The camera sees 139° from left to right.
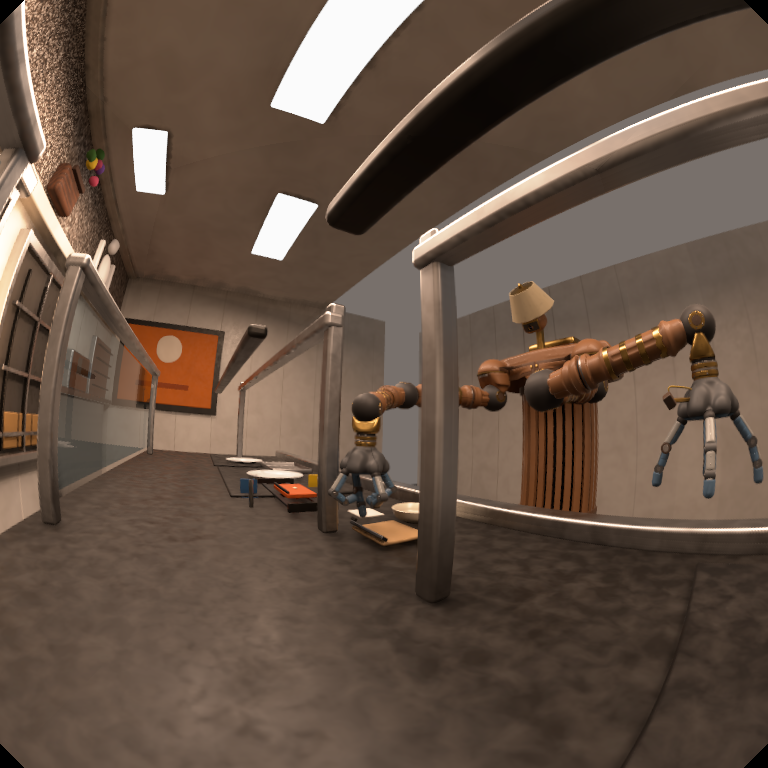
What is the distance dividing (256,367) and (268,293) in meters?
1.300

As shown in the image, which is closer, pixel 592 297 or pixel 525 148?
pixel 525 148

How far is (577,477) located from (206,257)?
4768mm

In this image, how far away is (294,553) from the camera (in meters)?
0.624

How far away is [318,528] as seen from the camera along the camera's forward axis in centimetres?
80.4

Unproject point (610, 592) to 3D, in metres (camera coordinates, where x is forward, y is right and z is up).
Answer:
(0.357, 0.384, -0.354)

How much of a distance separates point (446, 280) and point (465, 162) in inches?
100.73

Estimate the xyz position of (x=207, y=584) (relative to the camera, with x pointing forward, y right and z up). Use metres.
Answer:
(0.410, -0.304, -0.345)

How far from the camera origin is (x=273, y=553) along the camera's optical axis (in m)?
0.608

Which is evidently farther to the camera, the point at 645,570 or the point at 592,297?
the point at 592,297

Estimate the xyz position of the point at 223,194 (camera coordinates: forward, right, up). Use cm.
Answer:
(257.1, -165.4, 195.3)

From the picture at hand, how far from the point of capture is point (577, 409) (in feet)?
3.723

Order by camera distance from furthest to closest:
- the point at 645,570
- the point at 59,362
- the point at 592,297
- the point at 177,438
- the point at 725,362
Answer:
the point at 177,438
the point at 592,297
the point at 725,362
the point at 59,362
the point at 645,570

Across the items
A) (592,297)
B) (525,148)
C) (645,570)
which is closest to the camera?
(645,570)

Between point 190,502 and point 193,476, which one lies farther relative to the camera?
point 193,476

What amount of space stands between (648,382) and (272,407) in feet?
18.711

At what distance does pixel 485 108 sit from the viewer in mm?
175

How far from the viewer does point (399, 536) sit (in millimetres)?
721

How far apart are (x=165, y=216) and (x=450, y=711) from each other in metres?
4.288

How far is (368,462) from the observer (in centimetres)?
78.4

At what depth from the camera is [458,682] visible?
231mm

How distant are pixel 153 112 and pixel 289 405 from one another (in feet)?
15.433

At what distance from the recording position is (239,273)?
170.05 inches
